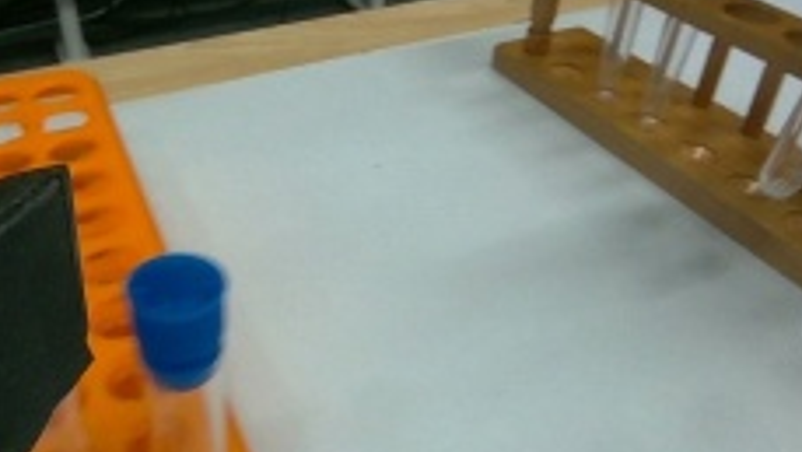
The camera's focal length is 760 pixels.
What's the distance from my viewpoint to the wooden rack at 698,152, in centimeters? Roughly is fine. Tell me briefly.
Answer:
From the lens, the wooden rack at 698,152 is about 36 cm away.
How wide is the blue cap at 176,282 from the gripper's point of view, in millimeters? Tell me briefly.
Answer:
The blue cap at 176,282 measures 14 mm across.
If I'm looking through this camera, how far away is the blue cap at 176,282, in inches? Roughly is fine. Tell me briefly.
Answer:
In this image, the depth of the blue cap at 176,282 is roughly 5 in.
